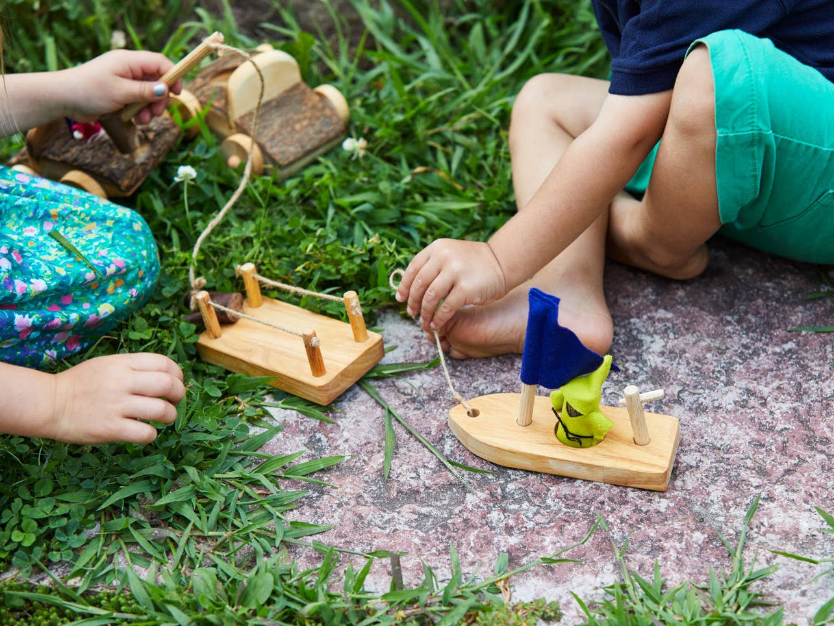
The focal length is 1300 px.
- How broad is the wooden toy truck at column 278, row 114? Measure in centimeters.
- 11.0cm.
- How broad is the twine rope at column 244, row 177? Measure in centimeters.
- 0.5cm.
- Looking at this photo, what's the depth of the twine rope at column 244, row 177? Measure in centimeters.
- 111.6cm.
